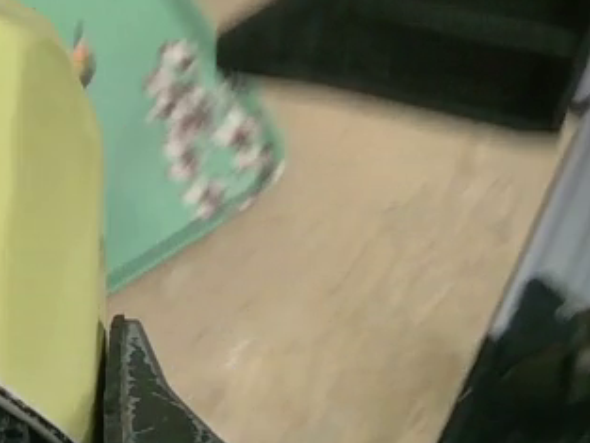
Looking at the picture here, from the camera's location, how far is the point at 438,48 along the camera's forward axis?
20.2 centimetres

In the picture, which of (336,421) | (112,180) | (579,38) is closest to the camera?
(579,38)

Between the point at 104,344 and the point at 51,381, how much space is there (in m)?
0.021

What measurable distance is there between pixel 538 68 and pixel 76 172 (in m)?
0.114

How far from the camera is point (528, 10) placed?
195 mm

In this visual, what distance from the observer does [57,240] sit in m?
0.126

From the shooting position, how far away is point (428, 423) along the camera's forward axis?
2.066ft

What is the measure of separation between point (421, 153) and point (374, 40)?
0.513 meters

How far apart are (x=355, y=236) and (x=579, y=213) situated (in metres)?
0.233

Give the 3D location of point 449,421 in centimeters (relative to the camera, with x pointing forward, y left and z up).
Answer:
(64.0, -10.9, -14.7)

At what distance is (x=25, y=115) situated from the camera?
140mm

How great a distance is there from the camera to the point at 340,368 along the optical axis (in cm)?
60.5

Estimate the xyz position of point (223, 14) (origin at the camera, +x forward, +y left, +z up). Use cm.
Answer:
(64.0, 5.8, 16.4)

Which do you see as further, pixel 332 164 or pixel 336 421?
pixel 332 164

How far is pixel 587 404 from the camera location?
1.944 feet

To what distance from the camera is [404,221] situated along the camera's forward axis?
67.5 cm

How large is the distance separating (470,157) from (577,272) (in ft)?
0.429

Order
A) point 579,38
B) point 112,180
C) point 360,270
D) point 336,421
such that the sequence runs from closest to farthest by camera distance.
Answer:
point 579,38, point 112,180, point 336,421, point 360,270

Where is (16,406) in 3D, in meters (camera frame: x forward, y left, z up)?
(0.091, 0.033, -0.022)

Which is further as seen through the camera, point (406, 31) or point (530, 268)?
point (530, 268)

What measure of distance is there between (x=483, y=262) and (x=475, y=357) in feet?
0.261

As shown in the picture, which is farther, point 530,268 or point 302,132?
point 530,268

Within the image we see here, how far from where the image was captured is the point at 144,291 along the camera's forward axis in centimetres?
54.3
